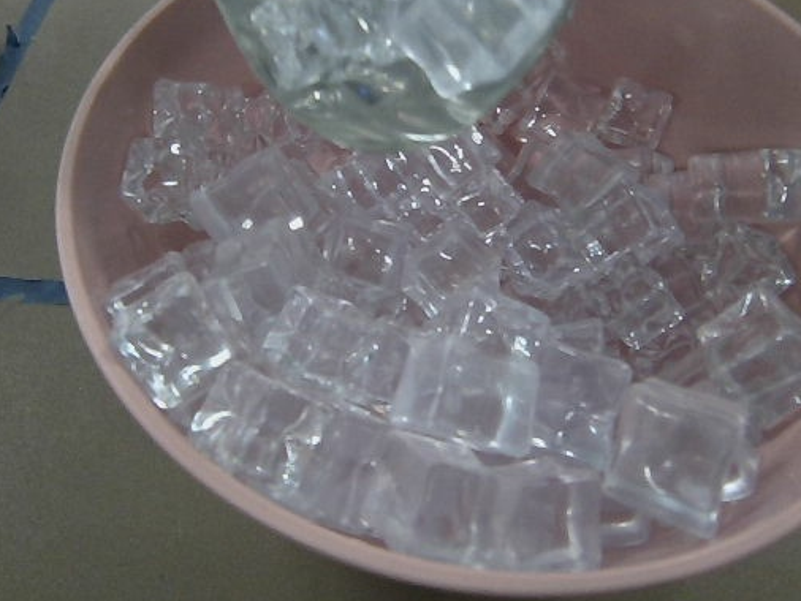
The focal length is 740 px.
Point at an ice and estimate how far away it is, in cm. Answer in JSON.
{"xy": [683, 437], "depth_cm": 17.0}
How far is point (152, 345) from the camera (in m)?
0.160
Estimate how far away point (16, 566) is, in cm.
20.8
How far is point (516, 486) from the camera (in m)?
0.160
